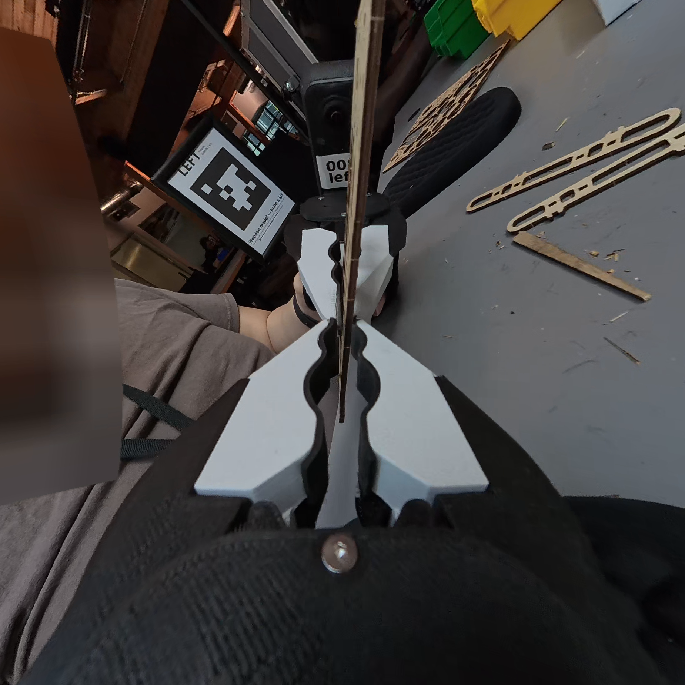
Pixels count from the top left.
When the surface at (427, 137) and the surface at (448, 296) are compared by camera distance, the farther is the surface at (427, 137).
Of the surface at (379, 374) and the surface at (456, 287), the one with the larger depth is the surface at (456, 287).
The camera's distance to the surface at (157, 338) is greater than its distance to the surface at (73, 520) by 4.3 inches.
From where the picture was taken, the surface at (650, 640) is about 2.8 inches away.
The vector from the surface at (650, 640) to the surface at (73, 520) has a length of 12.5 inches.
The real-world distance between the surface at (427, 137) and the surface at (456, 287) is approximately 14.6 inches.
Going straight from the surface at (157, 338) to the surface at (379, 374) covers 12.6 inches.
